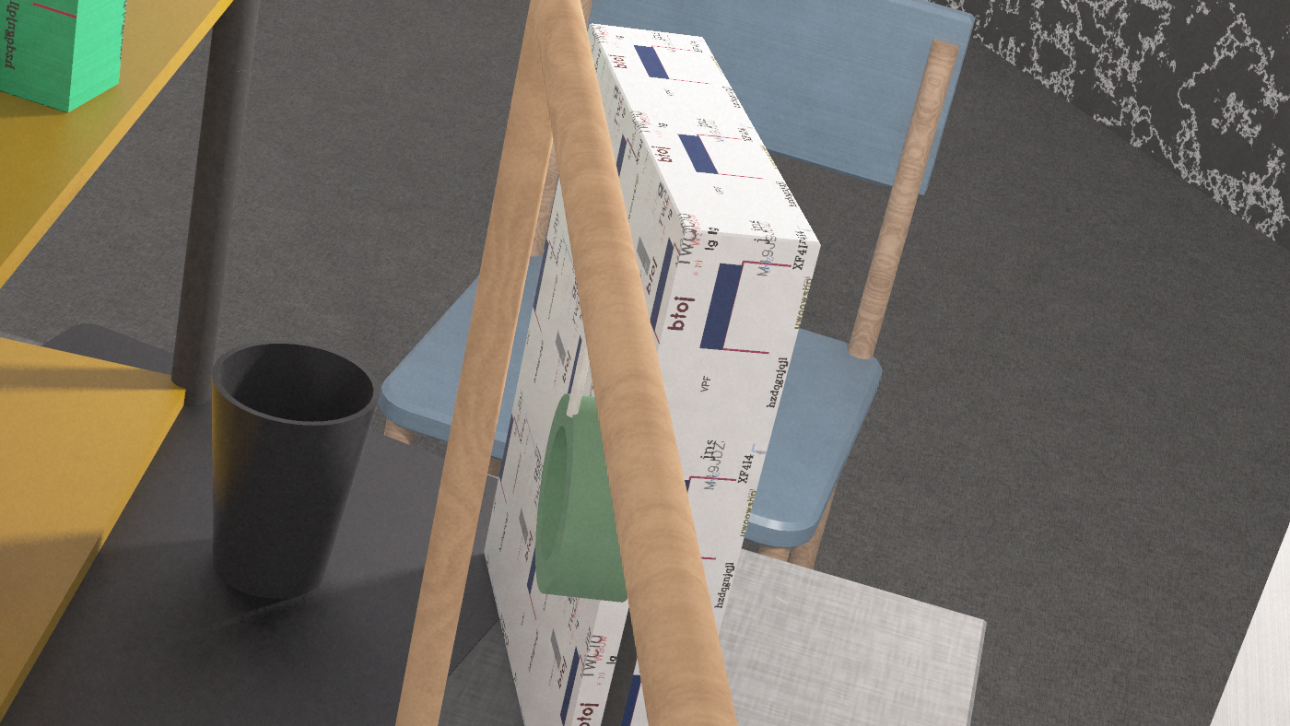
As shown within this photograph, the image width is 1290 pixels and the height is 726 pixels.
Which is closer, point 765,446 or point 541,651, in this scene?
point 765,446

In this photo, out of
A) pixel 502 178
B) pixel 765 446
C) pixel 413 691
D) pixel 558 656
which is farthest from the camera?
pixel 558 656

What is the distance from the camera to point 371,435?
45.60 inches

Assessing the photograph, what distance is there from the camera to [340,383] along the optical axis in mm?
1026

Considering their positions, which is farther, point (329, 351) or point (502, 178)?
point (329, 351)

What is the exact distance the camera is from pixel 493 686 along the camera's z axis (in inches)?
39.15

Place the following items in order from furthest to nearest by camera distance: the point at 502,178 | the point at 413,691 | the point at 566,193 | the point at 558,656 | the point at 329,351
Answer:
the point at 329,351, the point at 558,656, the point at 413,691, the point at 502,178, the point at 566,193

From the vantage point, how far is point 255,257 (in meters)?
3.387

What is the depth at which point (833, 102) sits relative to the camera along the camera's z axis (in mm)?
2353

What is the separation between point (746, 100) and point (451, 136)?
5.303 ft

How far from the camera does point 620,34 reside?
955 millimetres

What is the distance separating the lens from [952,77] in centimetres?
230.8

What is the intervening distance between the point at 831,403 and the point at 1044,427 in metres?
1.146

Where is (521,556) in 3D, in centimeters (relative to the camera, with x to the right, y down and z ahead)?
(-5.5, 8.5, 100.5)

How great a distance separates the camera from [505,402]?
2.211 metres

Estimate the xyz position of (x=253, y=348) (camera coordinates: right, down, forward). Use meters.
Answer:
(-0.174, -0.006, 1.015)

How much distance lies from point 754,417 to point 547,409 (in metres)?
0.161

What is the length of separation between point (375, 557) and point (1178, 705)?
196.0cm

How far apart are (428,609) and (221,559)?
30.1cm

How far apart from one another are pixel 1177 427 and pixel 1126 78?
127.9 centimetres

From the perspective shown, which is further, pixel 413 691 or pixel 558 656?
pixel 558 656

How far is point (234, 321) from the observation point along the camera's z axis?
126.13 inches

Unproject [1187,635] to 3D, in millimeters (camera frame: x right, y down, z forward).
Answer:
(706, 355, 2977)
